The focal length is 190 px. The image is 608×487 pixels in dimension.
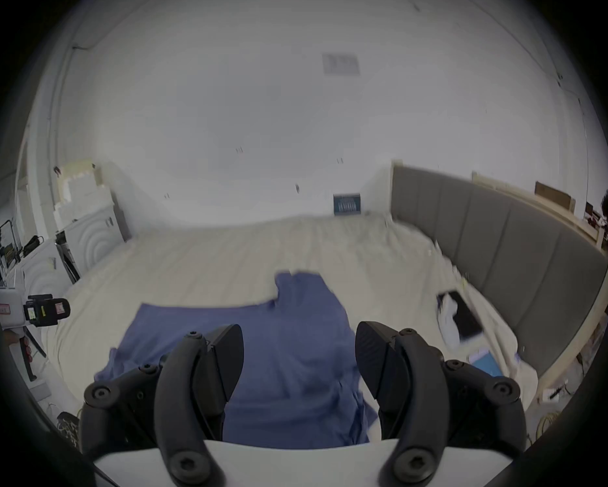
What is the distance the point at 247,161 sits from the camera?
103.0 cm

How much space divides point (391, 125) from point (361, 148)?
26.3 cm

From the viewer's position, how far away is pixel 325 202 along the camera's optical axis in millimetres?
1149

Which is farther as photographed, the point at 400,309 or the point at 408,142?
the point at 408,142

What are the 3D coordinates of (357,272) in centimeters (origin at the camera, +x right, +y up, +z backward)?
(17.0, -9.2, -57.1)

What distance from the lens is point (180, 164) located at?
1014 millimetres

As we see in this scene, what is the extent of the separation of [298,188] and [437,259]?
85.8 centimetres

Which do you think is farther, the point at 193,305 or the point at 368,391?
the point at 193,305

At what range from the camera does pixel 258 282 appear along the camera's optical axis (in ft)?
1.87

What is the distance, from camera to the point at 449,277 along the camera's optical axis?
0.45 m

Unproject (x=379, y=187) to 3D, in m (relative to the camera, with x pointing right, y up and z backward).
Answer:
(0.491, 0.362, -1.098)

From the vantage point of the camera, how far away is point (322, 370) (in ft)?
1.01

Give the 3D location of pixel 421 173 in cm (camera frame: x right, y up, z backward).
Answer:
(51.5, 30.6, -67.3)

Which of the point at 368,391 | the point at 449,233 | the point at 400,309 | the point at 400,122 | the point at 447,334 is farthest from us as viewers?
the point at 400,122

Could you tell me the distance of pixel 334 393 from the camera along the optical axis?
25.8 centimetres

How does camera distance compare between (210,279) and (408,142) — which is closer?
(210,279)

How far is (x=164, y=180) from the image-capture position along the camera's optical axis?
1051 millimetres

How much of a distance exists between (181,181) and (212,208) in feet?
1.02

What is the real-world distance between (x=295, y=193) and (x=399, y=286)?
0.84m

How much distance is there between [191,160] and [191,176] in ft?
0.37

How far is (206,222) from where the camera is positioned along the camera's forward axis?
1196 mm

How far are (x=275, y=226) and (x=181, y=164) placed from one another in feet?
2.67

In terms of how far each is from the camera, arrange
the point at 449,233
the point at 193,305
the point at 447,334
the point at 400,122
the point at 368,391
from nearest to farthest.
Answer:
the point at 368,391, the point at 447,334, the point at 193,305, the point at 449,233, the point at 400,122
